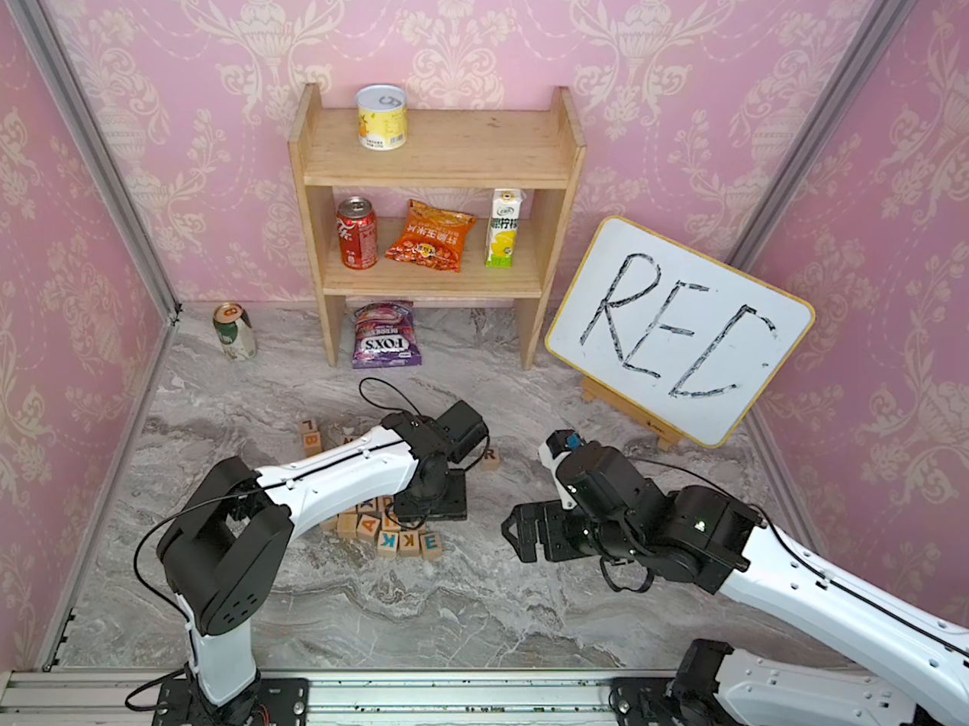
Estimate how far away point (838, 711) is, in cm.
52.5
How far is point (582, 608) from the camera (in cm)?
83.8
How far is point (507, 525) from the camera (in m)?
0.71
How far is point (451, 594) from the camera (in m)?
0.85
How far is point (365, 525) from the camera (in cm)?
88.9
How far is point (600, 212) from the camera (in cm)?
108.2
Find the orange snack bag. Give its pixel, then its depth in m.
(433, 236), 0.987 m
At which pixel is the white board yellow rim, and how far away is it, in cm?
(675, 342), 93.7 cm
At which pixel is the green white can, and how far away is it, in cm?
(234, 329), 105.7 cm
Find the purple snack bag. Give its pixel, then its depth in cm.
(385, 335), 112.8 cm
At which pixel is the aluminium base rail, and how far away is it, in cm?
(636, 725), 73.8 cm
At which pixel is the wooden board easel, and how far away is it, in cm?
(666, 435), 97.2 cm
